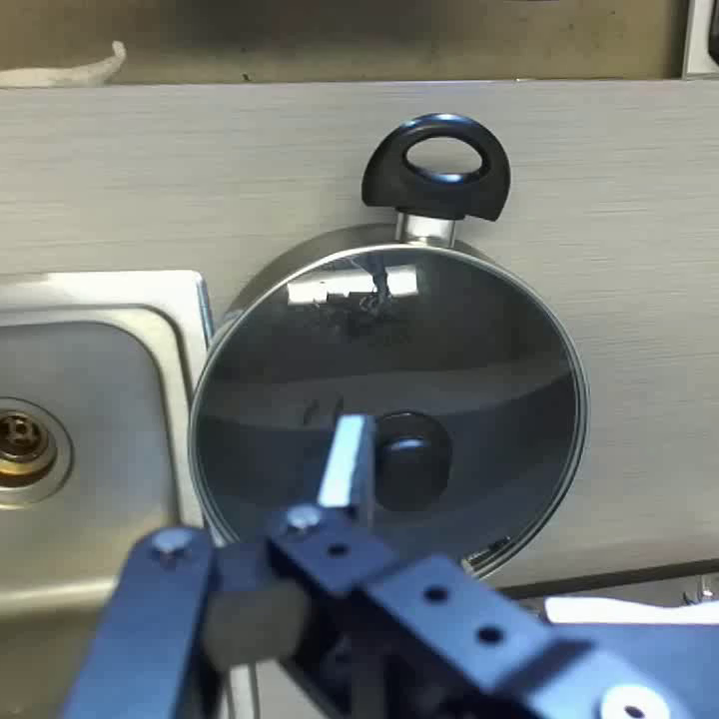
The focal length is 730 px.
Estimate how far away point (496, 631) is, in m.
0.09
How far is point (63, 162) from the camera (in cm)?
47.8
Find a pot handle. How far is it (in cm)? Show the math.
Location: (446, 196)
Edge pixels: (371, 155), (510, 176)
Apparent span = √((510 − 371)² + (176 − 155)²) = 141 px
Real span ≈ 7.9 cm
Distance = focal length × real span ÷ apparent span = 730 × 7.9 ÷ 141 = 40.9 cm
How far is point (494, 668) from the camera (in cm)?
8.0
